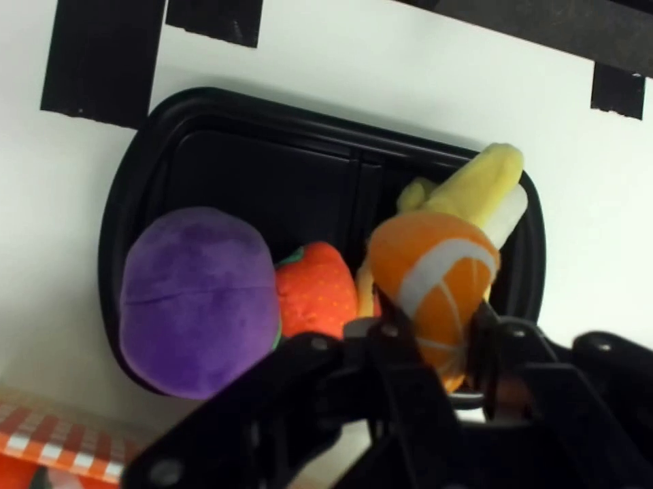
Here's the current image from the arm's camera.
Q: For this photo, is the red checkered box at 22,428 or the orange plush at 432,272 closer to the camera? Answer in a sentence.
A: That would be the orange plush.
Q: So how far away from us is the black tray at 258,174 in this picture? Tell me briefly.
A: Maybe 0.283 m.
Q: ok so the purple plush at 198,303 and the red strawberry plush at 318,289, which one is further away from the camera in this shot
Answer in a sentence.
A: That's the red strawberry plush.
Q: Give me the depth of pixel 154,458. Tell me briefly.
A: Depth: 0.085 m.
Q: Work out how far pixel 393,101 is from the camera's viewpoint. Answer in a sentence.
A: It's about 0.311 m away.
